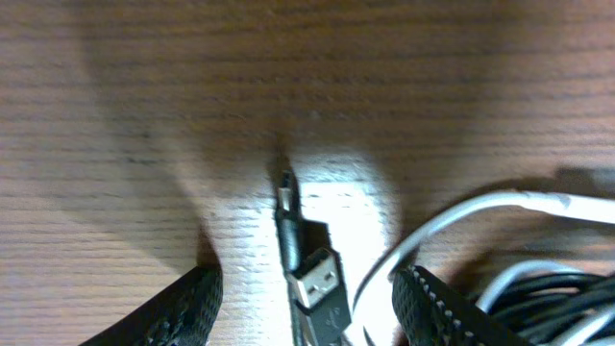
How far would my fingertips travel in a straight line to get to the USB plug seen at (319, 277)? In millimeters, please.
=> 9 mm.
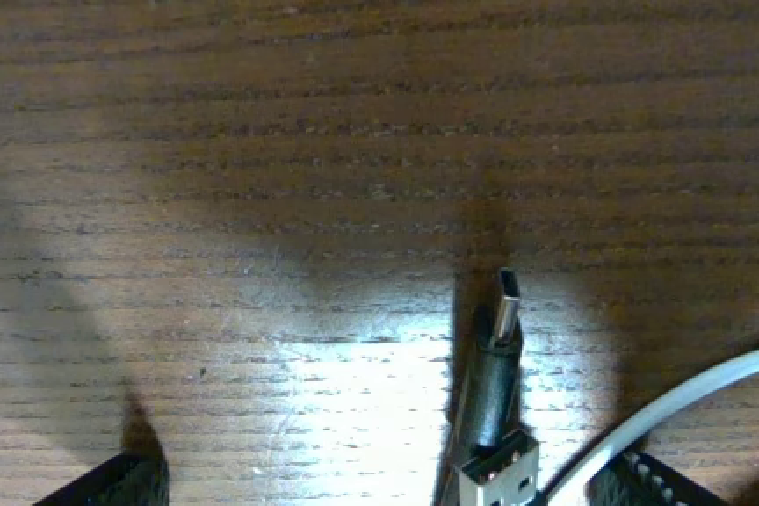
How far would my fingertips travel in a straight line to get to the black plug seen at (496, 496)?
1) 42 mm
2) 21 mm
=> 2
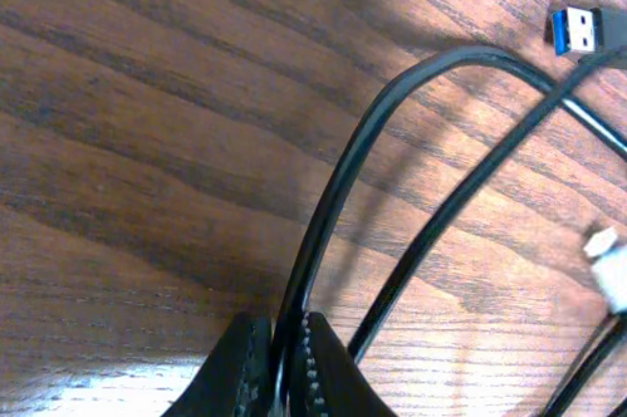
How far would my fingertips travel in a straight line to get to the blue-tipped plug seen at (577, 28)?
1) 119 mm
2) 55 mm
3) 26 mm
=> 1
